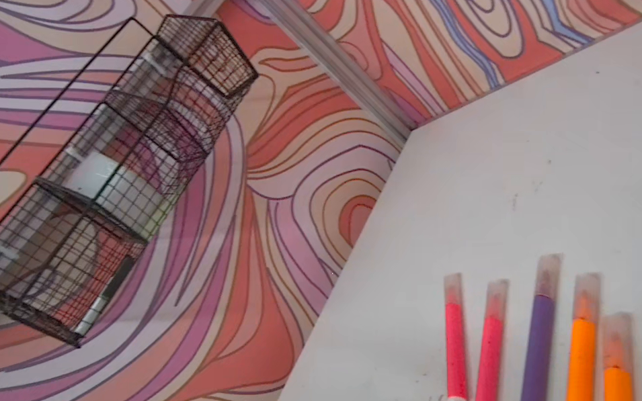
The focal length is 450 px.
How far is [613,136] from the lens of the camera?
15.20 inches

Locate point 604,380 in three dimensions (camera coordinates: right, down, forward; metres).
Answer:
(0.176, 0.105, 0.256)

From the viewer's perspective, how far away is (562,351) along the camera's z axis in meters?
0.30

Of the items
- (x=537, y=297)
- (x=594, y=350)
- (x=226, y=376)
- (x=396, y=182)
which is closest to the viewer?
(x=594, y=350)

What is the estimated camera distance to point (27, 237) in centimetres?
56.7

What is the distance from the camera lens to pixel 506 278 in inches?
15.45

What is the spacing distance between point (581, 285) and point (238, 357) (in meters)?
0.50

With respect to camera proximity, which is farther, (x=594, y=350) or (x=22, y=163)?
(x=22, y=163)

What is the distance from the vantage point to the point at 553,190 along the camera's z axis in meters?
0.41

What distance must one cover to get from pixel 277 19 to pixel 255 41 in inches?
2.09

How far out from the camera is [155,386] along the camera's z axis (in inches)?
24.50

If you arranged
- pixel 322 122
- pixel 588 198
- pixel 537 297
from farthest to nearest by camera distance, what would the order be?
1. pixel 322 122
2. pixel 588 198
3. pixel 537 297

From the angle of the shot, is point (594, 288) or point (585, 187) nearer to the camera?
point (594, 288)

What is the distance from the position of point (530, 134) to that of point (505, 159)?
0.04 metres

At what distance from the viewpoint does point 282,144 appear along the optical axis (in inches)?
29.70

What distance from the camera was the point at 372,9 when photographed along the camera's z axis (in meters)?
0.70

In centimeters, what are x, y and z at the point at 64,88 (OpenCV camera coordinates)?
(-30.9, -12.7, 60.3)

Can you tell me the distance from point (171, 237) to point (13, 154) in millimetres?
199

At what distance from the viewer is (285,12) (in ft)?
2.51

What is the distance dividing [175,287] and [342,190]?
1.002 ft

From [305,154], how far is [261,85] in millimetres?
122

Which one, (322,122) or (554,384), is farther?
(322,122)

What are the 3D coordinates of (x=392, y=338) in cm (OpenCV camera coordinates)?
(7.9, 14.3, 48.2)
